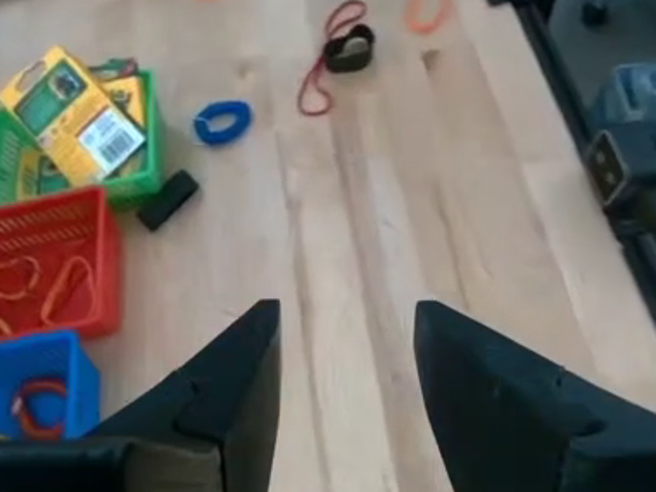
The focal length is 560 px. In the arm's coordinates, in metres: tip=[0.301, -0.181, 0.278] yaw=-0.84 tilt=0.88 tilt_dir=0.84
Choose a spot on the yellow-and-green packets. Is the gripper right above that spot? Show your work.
Yellow-and-green packets: at (78, 111)
Where the gripper would land: (377, 474)
Error right in the picture ≈ -0.224 m
Error up in the picture ≈ 0.269 m
Picture right, in the arm's axes = (cos(yaw), sin(yaw)) = (cos(-0.84), sin(-0.84)) = (0.667, -0.745)
Picture up, in the arm's axes = (-sin(yaw), cos(yaw)) = (0.745, 0.667)
Move = error right × picture right + error up × picture up = -0.224 × (0.667, -0.745) + 0.269 × (0.745, 0.667) = (0.051, 0.346) m
New position = tip + move = (0.301, -0.181) + (0.051, 0.346) = (0.352, 0.165) m
Length of the move = √(0.051² + 0.346²) = 0.350 m
Lined up (within 0.02 m)? 0.350 ≥ 0.02, so no
